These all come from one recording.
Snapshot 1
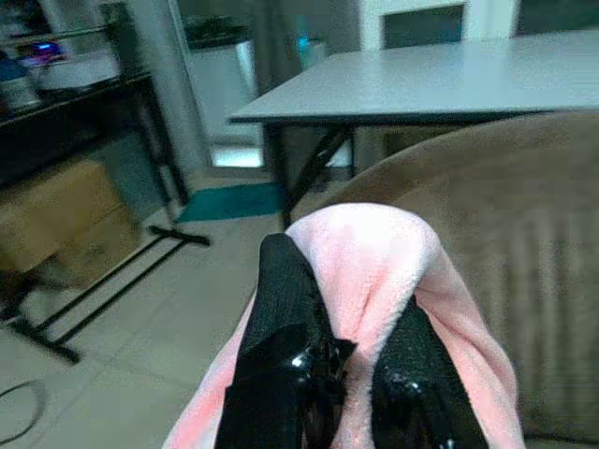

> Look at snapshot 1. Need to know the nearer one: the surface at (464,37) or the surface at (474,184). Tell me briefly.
The surface at (474,184), by the look of it.
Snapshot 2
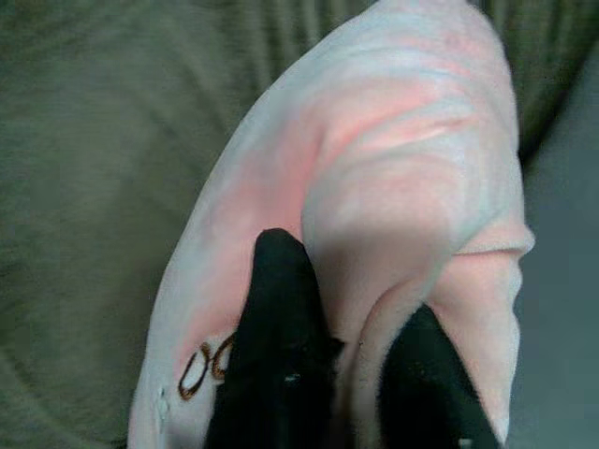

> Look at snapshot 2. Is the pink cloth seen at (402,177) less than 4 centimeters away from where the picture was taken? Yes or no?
no
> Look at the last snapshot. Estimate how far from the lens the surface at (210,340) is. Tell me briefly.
Somewhere near 8.9 centimeters.
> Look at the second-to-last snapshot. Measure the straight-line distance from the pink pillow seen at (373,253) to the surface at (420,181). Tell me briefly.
I'd say 36.7 centimeters.
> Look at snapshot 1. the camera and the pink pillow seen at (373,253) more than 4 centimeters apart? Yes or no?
yes
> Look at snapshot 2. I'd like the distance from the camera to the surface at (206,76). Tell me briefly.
Looks like 30.8 centimeters.
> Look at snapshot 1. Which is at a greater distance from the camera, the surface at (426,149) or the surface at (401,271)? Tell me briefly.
The surface at (426,149), it's more distant.
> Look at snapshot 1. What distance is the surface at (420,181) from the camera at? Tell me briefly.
About 41.4 centimeters from the camera.
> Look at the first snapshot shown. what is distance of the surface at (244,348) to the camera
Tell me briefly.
6.3 centimeters or so.
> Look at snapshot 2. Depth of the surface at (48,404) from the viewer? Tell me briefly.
Roughly 26.2 centimeters from the viewpoint.
